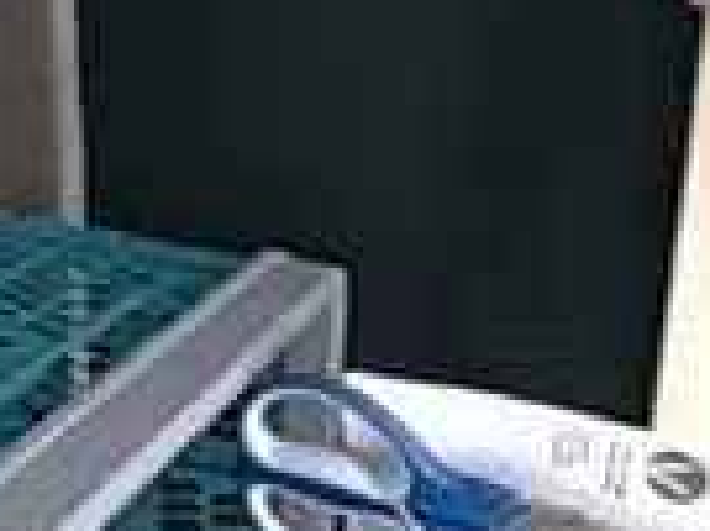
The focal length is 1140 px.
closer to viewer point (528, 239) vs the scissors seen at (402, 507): The scissors seen at (402, 507)
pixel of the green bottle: Not in frame
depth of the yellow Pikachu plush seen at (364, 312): Not visible
